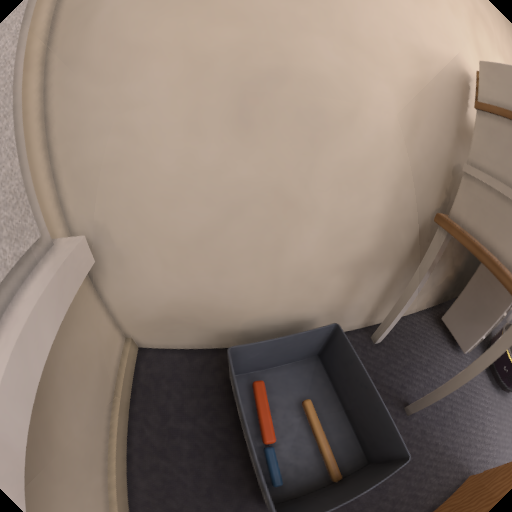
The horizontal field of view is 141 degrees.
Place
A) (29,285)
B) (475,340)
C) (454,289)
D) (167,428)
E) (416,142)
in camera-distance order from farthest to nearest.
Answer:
(454,289) > (475,340) > (167,428) > (416,142) > (29,285)

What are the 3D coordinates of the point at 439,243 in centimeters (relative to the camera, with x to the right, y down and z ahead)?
(69.6, -4.7, 57.4)

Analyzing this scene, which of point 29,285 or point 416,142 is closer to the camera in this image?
point 29,285

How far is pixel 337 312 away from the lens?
889 millimetres

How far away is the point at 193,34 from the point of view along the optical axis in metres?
0.245

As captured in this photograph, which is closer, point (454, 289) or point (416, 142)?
point (416, 142)

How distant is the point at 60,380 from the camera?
0.317 m

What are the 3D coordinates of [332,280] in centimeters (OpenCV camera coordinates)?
(28.8, 9.2, 74.6)

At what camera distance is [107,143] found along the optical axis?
1.167ft

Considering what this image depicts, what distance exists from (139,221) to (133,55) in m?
0.429

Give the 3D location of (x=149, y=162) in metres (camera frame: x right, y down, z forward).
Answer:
(-0.250, -0.219, 0.411)

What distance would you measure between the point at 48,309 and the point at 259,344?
0.625 metres

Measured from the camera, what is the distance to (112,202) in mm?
447

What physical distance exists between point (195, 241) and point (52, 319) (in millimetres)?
415

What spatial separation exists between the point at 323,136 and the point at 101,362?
1.021m

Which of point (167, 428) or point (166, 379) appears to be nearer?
point (167, 428)

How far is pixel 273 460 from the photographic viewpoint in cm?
48.2

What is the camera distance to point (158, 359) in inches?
32.59

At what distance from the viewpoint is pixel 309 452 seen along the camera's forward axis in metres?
0.526

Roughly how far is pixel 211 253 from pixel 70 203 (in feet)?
1.510

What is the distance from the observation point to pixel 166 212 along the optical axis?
49.6 cm

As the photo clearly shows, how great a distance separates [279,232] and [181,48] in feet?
1.775

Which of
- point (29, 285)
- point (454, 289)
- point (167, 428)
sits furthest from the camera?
point (454, 289)
